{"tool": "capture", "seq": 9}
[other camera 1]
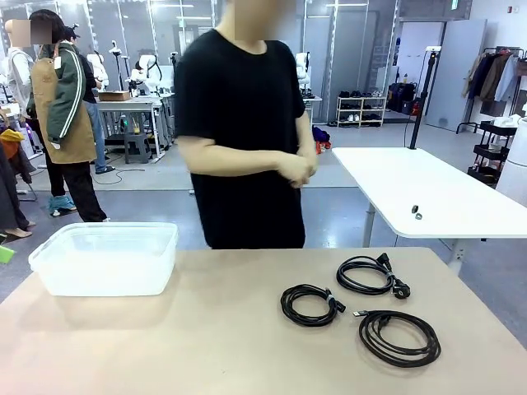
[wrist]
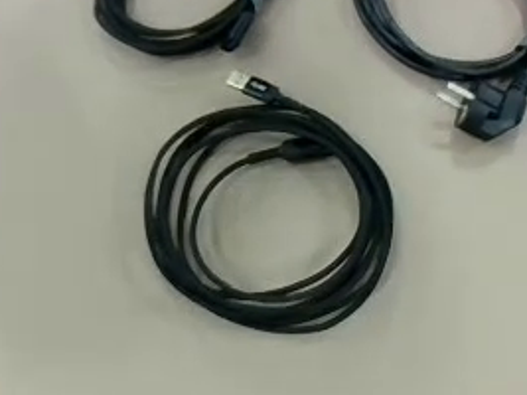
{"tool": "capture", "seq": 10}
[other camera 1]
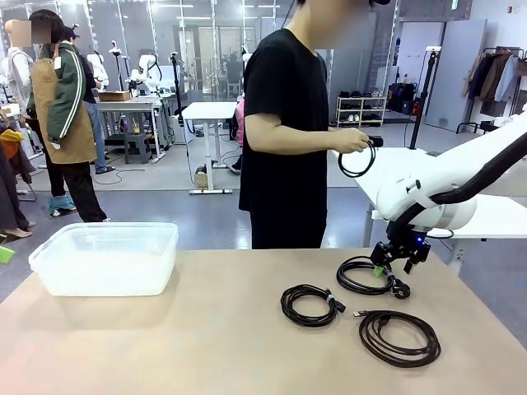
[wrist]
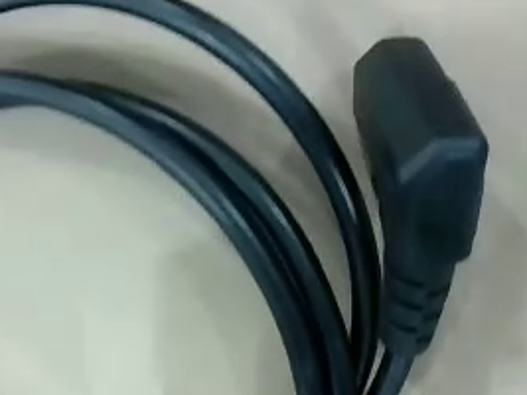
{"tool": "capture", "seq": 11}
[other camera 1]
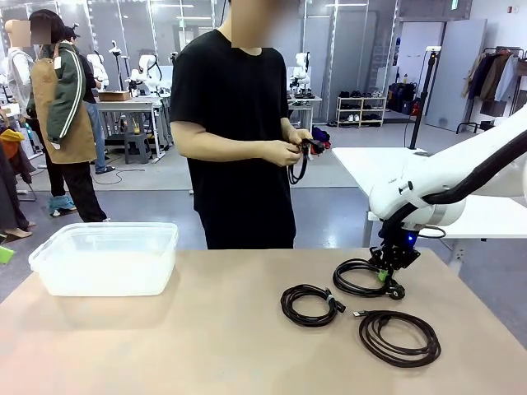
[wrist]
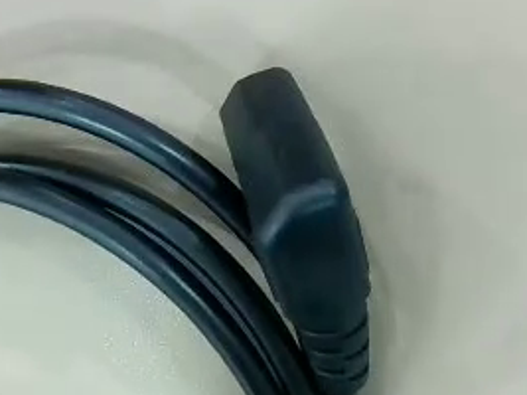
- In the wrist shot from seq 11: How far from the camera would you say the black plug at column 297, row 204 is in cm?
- roughly 10.4cm
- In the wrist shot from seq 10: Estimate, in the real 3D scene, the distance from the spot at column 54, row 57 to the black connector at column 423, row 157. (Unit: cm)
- roughly 9.0cm
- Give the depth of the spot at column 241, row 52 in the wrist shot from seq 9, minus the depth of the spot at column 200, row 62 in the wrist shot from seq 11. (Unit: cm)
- 37.2cm
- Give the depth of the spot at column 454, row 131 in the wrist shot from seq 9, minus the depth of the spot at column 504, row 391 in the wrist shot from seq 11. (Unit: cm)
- 32.4cm
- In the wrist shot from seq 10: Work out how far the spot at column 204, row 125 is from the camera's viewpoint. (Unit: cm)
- roughly 15.4cm
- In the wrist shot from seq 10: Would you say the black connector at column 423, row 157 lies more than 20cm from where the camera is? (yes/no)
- no
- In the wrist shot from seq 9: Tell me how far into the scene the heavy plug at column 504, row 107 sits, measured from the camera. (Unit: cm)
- roughly 45.2cm
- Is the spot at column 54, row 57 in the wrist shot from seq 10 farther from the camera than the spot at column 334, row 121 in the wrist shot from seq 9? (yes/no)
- no
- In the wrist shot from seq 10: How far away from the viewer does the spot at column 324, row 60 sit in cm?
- roughly 14.9cm
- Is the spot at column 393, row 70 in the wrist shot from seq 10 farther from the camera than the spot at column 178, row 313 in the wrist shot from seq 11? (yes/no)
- no
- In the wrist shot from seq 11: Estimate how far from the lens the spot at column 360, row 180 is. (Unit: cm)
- roughly 14.2cm
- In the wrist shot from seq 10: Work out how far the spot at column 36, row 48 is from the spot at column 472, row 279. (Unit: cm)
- roughly 11.1cm
